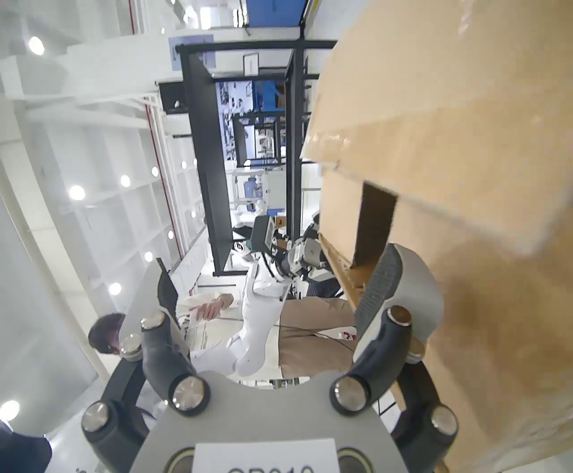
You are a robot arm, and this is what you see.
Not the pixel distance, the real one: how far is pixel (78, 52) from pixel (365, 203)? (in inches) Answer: 191.6 inches
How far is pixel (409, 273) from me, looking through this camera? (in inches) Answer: 3.1 inches
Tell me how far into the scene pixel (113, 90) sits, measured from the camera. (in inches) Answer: 123.9 inches
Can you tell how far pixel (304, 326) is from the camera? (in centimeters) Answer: 90.4 centimeters
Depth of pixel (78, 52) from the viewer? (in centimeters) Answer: 289.6 centimeters
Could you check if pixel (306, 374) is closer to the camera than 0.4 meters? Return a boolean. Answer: False
